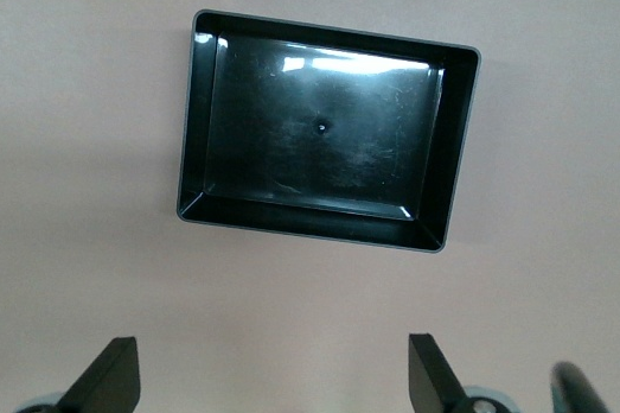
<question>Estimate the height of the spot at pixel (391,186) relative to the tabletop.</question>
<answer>0 millimeters</answer>
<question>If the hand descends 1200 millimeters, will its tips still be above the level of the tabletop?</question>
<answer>no</answer>
